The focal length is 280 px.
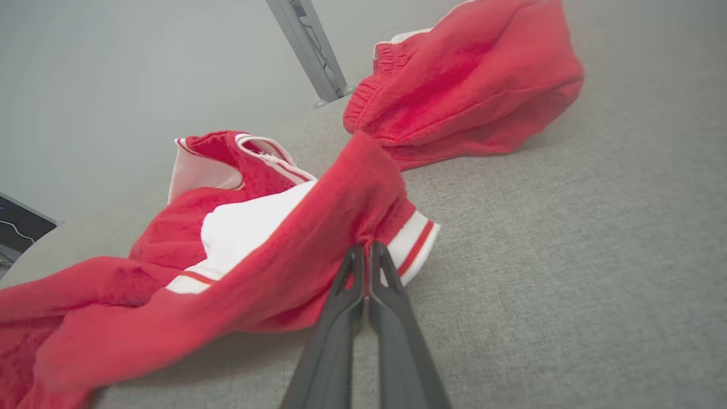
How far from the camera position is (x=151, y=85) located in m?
0.559

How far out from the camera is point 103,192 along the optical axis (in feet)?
2.563

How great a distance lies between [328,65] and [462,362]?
0.575 metres

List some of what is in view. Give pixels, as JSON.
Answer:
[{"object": "red garment", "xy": [318, 227]}]

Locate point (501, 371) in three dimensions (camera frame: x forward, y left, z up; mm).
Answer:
(113, -57, -69)

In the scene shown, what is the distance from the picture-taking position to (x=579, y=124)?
17.2cm

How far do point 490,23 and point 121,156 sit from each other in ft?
2.832

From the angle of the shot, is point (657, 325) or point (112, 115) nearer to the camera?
point (657, 325)

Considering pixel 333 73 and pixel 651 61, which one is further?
pixel 333 73

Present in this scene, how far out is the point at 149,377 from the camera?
166 millimetres

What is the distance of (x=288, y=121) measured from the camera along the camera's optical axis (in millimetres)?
342

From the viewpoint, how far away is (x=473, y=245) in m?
0.147

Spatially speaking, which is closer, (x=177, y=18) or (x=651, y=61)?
(x=651, y=61)

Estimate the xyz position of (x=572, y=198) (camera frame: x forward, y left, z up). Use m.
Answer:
(0.144, -0.110, 0.003)

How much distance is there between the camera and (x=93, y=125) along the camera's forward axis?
617mm

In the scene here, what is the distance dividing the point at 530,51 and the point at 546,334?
0.133 m

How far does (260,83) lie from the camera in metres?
0.574

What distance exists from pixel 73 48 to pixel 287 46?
0.401m
